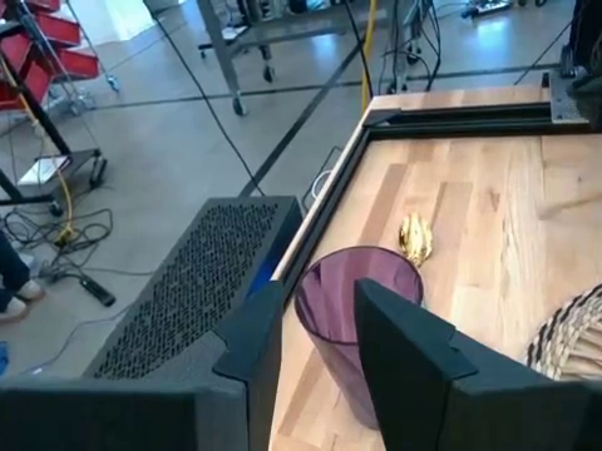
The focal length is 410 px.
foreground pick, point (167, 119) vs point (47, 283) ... Point (47, 283).
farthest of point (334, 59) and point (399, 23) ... Point (334, 59).
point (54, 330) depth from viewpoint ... 1.7 m.
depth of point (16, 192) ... 2.4 m.
